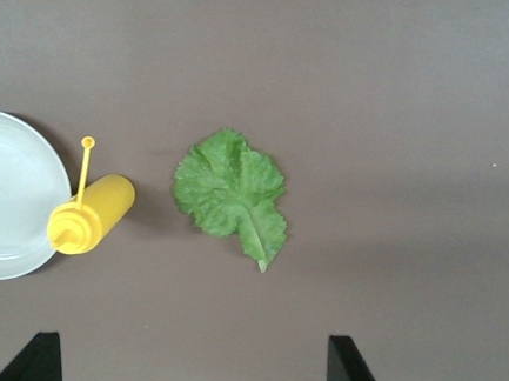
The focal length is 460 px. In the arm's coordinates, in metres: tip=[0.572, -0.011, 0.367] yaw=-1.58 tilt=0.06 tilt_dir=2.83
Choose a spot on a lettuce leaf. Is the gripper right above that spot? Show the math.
Lettuce leaf: at (227, 184)
Spot straight below the gripper: (221, 180)
Gap right in the picture ≈ 0.007 m
Gap up in the picture ≈ -0.004 m
Picture right, in the arm's axes = (cos(yaw), sin(yaw)) = (cos(-1.58), sin(-1.58)) = (-0.009, -1.000)
Picture up, in the arm's axes = (-sin(yaw), cos(yaw)) = (1.000, -0.009)
Move = gap right × picture right + gap up × picture up = 0.007 × (-0.009, -1.000) + (-0.004) × (1.000, -0.009) = (-0.004, -0.007) m
Target = tip + move = (0.572, -0.011) + (-0.004, -0.007) = (0.568, -0.018) m
Distance to move = √((-0.004)² + (-0.007)²) = 0.008 m
Lined up (within 0.02 m)? 0.008 < 0.02, so yes
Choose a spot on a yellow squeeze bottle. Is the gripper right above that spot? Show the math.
Yellow squeeze bottle: at (80, 222)
Spot straight below the gripper: (221, 180)
Gap right in the picture ≈ -0.116 m
Gap up in the picture ≈ -0.012 m
Picture right, in the arm's axes = (cos(yaw), sin(yaw)) = (cos(-1.58), sin(-1.58)) = (-0.009, -1.000)
Picture up, in the arm's axes = (-sin(yaw), cos(yaw)) = (1.000, -0.009)
Move = gap right × picture right + gap up × picture up = -0.116 × (-0.009, -1.000) + (-0.012) × (1.000, -0.009) = (-0.011, 0.116) m
Target = tip + move = (0.572, -0.011) + (-0.011, 0.116) = (0.561, 0.105) m
Distance to move = √((-0.011)² + 0.116²) = 0.117 m
Lined up (within 0.02 m)? 0.117 ≥ 0.02, so no
